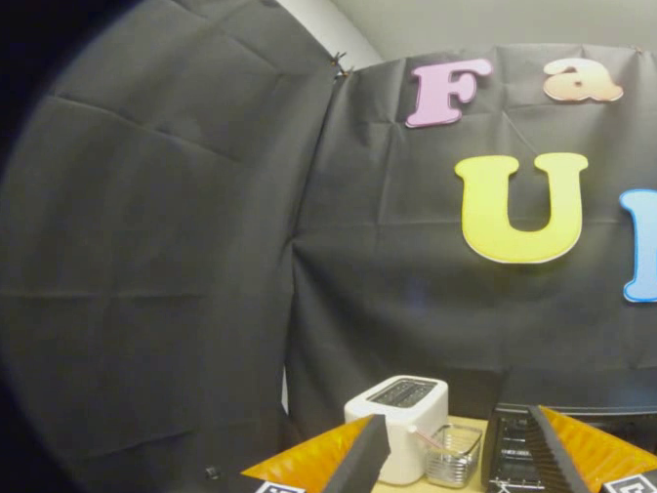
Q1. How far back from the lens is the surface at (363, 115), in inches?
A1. 43.6

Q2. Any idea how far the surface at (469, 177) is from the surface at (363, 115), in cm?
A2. 56.0

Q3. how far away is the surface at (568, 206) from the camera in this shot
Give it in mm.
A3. 566

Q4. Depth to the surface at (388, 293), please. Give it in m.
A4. 0.790

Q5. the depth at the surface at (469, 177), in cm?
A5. 76.1

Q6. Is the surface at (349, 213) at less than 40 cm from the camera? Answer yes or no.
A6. no

